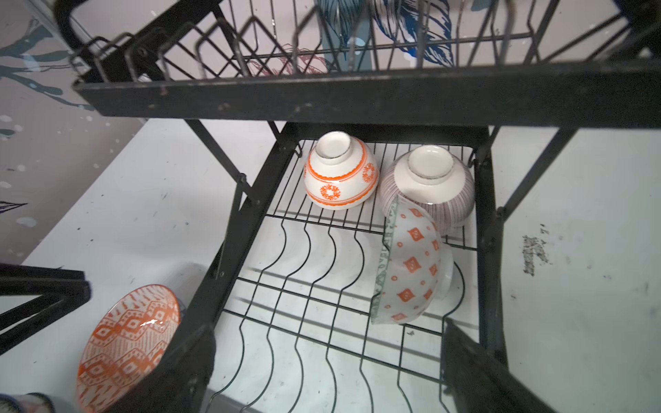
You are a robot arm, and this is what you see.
1. Is the orange flower bowl at pixel 340,171 too broad to fit between fingers with a 7 centimetres opening? (yes/no)
yes
2. To move the orange flower bowl at pixel 340,171 onto the spot where the pink-lined bowl at pixel 429,186 is, which way and how far in camera left/right, up/down and forward/back? In cm, please.
right: 9.2 centimetres, down: 2.0 centimetres, back: 4.2 centimetres
